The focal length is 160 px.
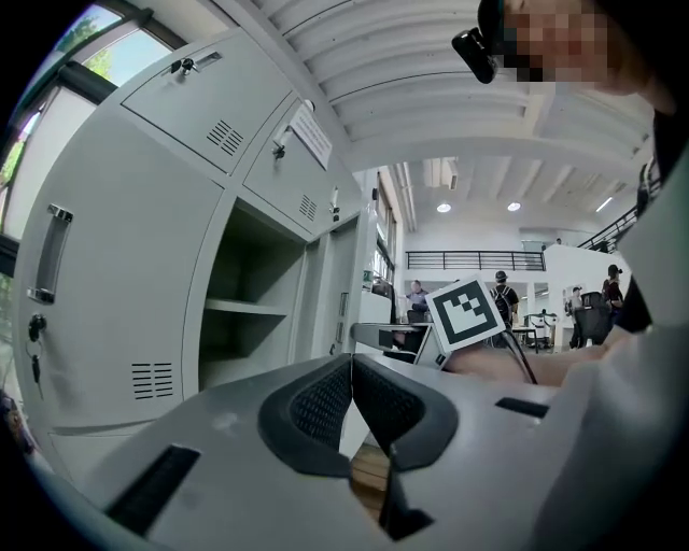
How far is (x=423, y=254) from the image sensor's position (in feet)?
19.819

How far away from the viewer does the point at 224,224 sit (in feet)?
0.830

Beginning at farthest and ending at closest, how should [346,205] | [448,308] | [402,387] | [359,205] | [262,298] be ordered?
[359,205] > [346,205] > [262,298] > [448,308] > [402,387]

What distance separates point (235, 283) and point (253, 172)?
19.90 inches

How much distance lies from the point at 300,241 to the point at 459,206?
265.91 inches

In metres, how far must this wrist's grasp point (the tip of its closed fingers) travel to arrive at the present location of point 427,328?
0.086

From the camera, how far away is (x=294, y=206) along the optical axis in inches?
16.53

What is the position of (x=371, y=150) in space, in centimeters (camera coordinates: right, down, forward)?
(24.3, -124.1, 137.6)

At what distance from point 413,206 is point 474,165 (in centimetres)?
252.0

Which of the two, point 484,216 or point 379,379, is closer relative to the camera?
point 379,379

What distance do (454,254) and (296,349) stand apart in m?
6.642

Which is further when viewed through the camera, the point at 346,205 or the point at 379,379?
the point at 346,205

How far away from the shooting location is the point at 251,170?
0.290m

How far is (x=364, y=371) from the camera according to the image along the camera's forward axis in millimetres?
91

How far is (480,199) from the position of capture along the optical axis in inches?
170.15

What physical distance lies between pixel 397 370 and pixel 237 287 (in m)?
0.745

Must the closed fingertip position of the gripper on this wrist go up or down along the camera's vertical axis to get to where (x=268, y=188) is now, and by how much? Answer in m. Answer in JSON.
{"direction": "up", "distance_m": 0.257}

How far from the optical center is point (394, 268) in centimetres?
578.0

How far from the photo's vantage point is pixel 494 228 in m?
4.789

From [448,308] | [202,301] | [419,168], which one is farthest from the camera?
[419,168]

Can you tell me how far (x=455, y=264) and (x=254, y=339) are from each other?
660.9 cm

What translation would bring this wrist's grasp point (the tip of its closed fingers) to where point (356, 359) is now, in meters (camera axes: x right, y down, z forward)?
(-0.002, 0.002, -0.011)

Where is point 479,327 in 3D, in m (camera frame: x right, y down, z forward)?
(0.125, 0.050, 0.126)

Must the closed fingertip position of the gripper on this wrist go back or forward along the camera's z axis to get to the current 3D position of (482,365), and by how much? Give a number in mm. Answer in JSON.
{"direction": "forward", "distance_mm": 22}

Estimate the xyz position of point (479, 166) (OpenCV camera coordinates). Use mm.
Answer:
(3587, -2959, 3198)

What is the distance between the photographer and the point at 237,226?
1.350ft

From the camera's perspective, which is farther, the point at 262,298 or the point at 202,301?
the point at 262,298
